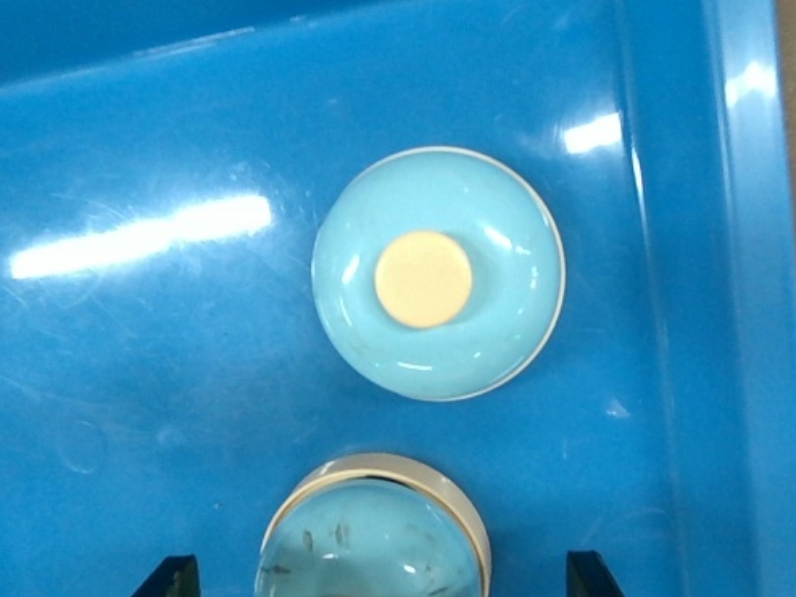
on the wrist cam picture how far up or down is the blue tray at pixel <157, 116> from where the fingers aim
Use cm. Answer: Up 12.0 centimetres.
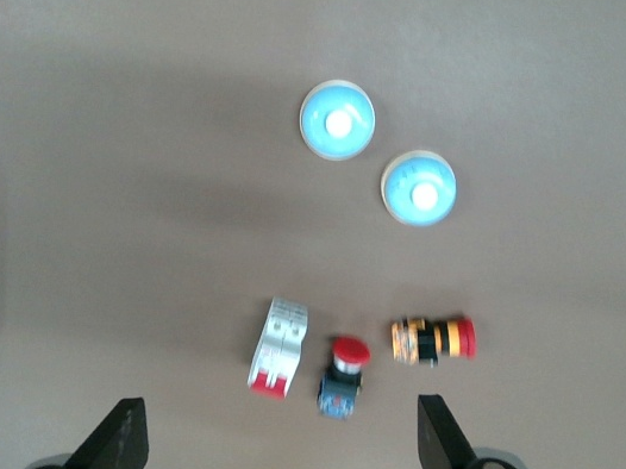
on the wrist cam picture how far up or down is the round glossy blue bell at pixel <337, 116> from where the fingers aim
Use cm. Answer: Up 13.0 centimetres.
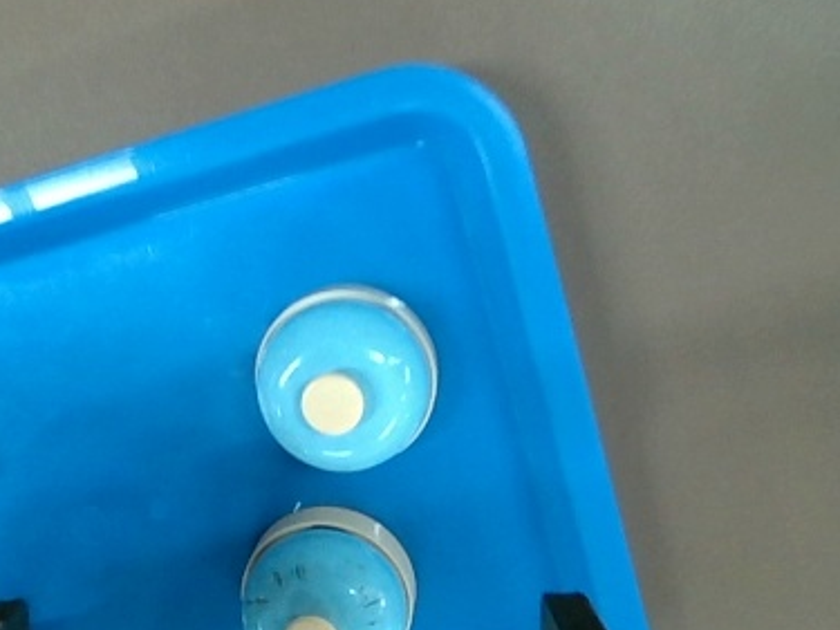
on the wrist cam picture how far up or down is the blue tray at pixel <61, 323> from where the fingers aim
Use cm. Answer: Up 3.0 centimetres.
